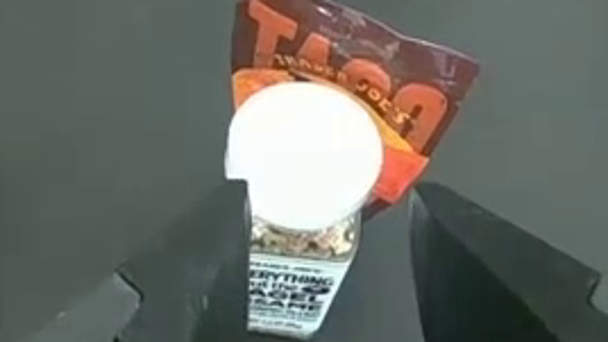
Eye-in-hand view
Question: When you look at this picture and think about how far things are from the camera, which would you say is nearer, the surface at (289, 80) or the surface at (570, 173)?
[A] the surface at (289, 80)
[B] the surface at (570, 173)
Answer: [A]

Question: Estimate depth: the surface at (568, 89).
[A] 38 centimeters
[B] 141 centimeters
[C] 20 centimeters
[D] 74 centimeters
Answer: [A]

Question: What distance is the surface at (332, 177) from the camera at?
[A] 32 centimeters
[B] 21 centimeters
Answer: [B]

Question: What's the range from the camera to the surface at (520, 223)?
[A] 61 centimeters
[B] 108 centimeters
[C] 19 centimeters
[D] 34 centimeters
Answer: [D]

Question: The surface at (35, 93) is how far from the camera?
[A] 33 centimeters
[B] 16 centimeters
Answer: [A]

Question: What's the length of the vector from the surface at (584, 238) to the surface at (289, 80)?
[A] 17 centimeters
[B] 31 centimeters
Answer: [A]

